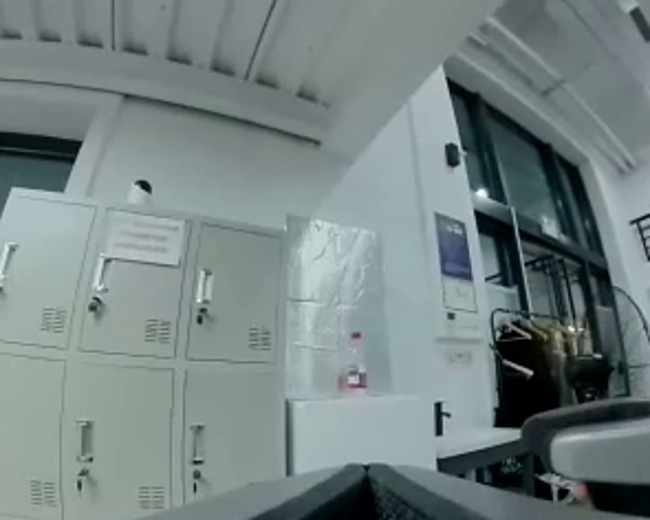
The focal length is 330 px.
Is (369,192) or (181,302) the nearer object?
(181,302)

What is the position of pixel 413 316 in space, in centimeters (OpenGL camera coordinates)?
(49.0, -31.0, -178.9)

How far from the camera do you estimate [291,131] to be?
1.871m

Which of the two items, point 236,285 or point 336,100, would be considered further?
point 336,100

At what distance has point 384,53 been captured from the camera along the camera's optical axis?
4.489ft

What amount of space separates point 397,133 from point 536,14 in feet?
9.664

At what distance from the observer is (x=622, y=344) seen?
3581mm

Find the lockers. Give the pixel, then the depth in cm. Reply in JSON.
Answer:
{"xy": [109, 380], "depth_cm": 77.6}

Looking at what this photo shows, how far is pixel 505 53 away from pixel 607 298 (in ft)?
11.718

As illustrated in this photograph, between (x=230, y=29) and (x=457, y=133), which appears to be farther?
(x=457, y=133)

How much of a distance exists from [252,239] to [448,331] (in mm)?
1319

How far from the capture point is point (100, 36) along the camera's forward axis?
1.422 meters

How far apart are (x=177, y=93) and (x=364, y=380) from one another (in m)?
1.639

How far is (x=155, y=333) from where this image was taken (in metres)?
0.870

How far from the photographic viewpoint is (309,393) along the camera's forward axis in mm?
1023

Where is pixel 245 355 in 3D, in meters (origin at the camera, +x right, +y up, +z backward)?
(-0.237, -0.278, -0.946)

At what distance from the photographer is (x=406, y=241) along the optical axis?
1.973 meters

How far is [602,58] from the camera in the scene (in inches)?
131.71
